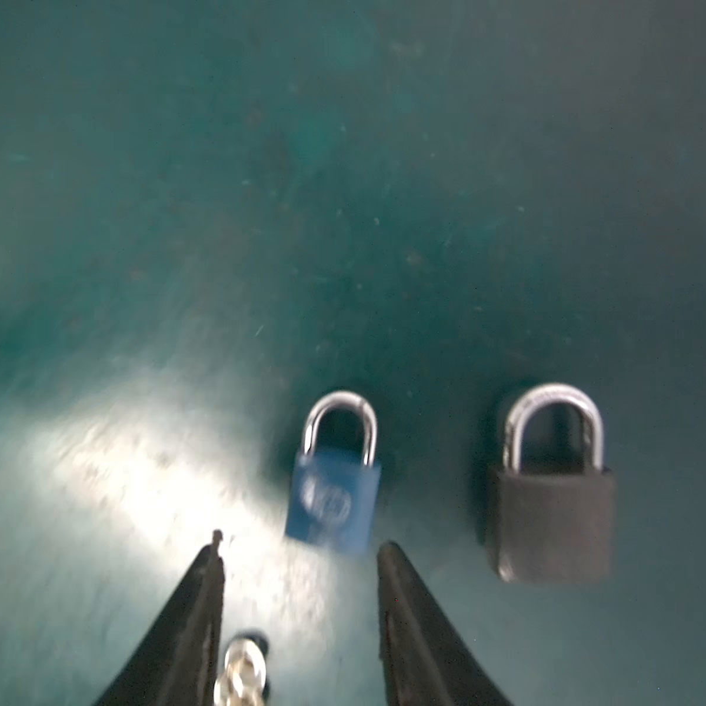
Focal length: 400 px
Along the direction of approach, how far does the black padlock at (x=550, y=525) lie ahead of the tips? In mm, please. Leave out the unit.
13
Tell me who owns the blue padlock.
I can't tell from the photo who owns it.
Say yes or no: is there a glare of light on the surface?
Yes, there is a bright glare on the surface.
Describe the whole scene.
Two padlocks with silver shackles, one blue and one dark grey or brown, lie on a dark green surface with a bright patch of glare. Two dark gripper fingers reach in from the bottom edge. A small shiny metallic object is partly visible between them.
Alignment to the closed blue padlock at (x=333, y=498), two components please: lateral and vertical. In mm, please. Leave out the unit. Use signs: + is right and up.
+10, +0
What's the left-right separation from the fingertips to the black padlock at (x=550, y=525)? In mm, please. Leave out the unit. Use signs: + is right.
+69
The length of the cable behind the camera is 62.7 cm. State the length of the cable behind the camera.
62.7 cm
